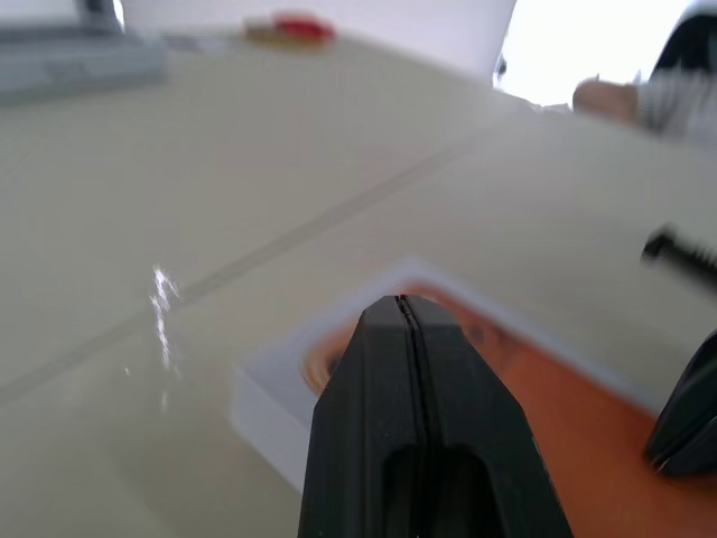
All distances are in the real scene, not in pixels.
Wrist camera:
Can you estimate how far the point at (392,382) is from the point at (111,350)? A rough figure will do. Use a full sentence. Answer: The distance separating the point at (111,350) and the point at (392,382) is roughly 0.13 m.
Determine whether the point at (111,350) is positioned farther from the camera than the point at (281,28). Yes or no? Answer: no
Is the gap between the camera and the point at (392,382) smaller than 0.15 m? Yes or no? Answer: yes
Is the separation between the point at (250,434) and the camera under 0.3 m? Yes or no? Answer: yes
What depth does the camera see the point at (462,393) at? A rough figure will do. Use a full sentence. Answer: From the lens, the point at (462,393) is about 0.06 m away.
How far is the point at (392,402) from where the picture was taken? A rough figure will do. Use a full sentence. Answer: The distance between the lens and the point at (392,402) is 0.06 m.
